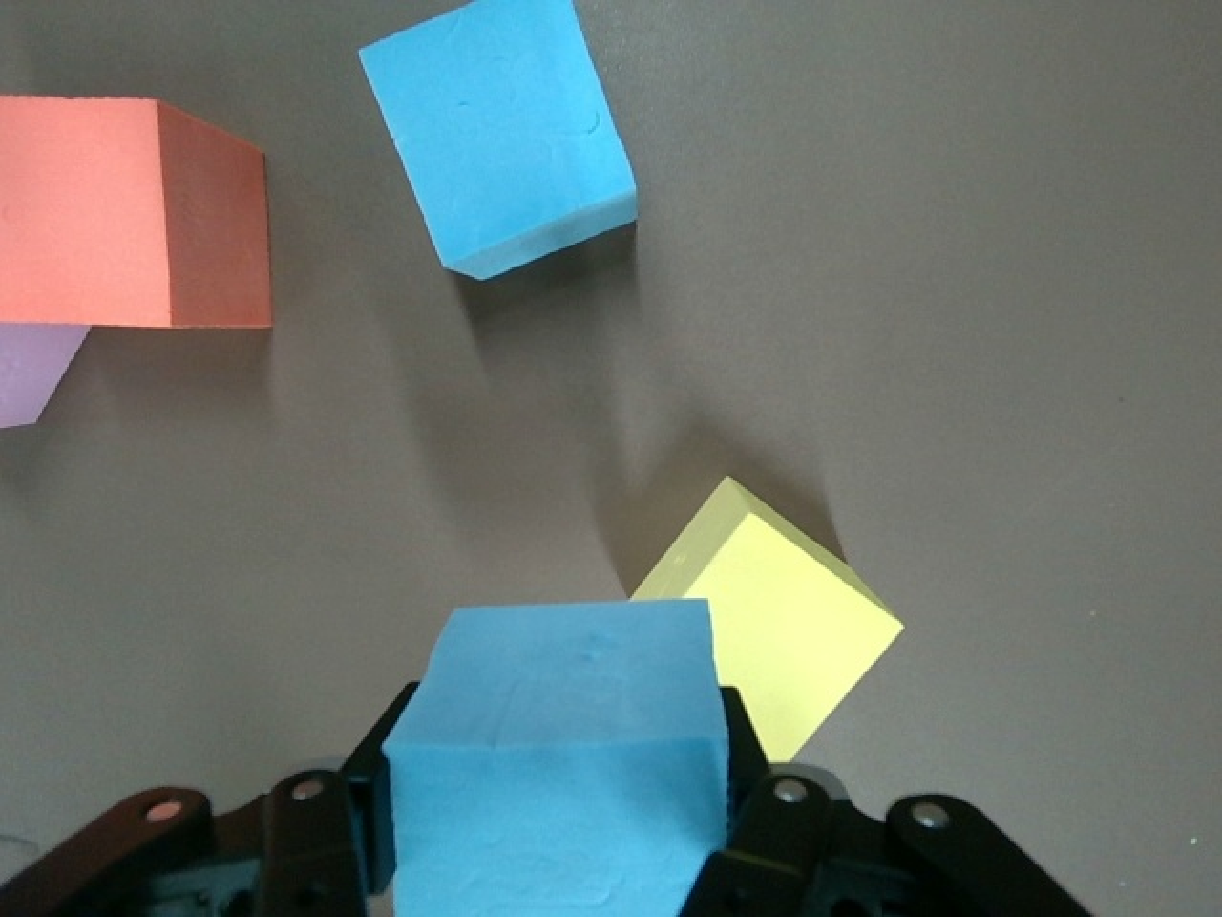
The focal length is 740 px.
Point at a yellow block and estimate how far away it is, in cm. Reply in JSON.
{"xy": [774, 640], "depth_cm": 22.6}
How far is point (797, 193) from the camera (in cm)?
26.0
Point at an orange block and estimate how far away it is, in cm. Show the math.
Location: (115, 211)
Endpoints: (136, 98), (136, 325)
Size in the image = 325 − 98 = 227 px
Physical size ≈ 6.2 cm
Distance from the camera = focal length × physical size ÷ size in the image = 740 × 6.2 ÷ 227 = 20.2 cm
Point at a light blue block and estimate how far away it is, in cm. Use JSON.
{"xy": [566, 709], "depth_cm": 13.0}
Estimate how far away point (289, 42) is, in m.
0.253
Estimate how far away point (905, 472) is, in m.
0.277
